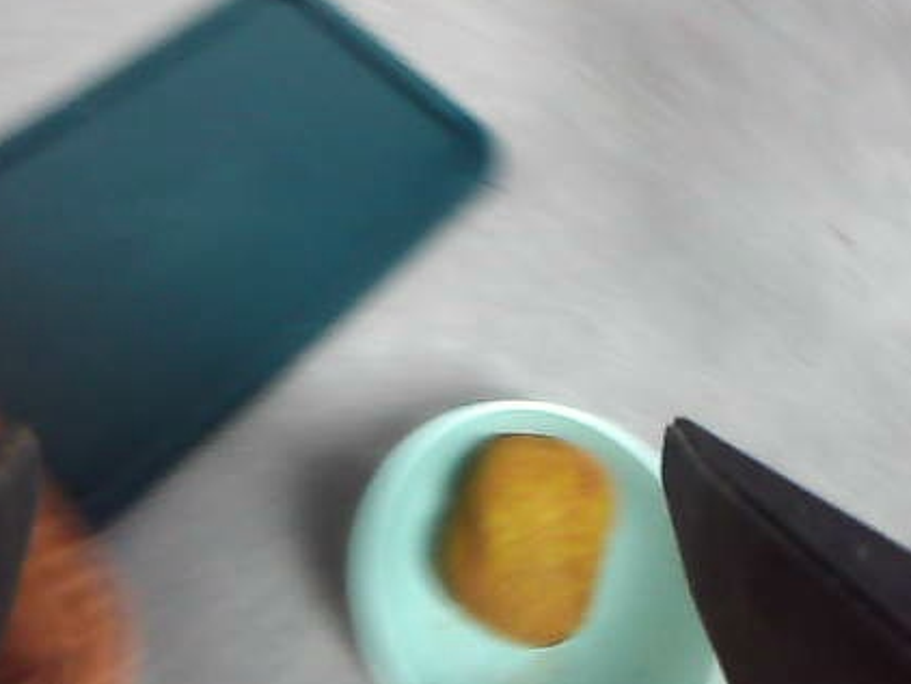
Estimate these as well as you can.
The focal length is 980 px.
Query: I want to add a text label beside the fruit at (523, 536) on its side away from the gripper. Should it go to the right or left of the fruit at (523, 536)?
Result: right
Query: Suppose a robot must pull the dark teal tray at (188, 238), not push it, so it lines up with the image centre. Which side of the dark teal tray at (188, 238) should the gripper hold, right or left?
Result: right
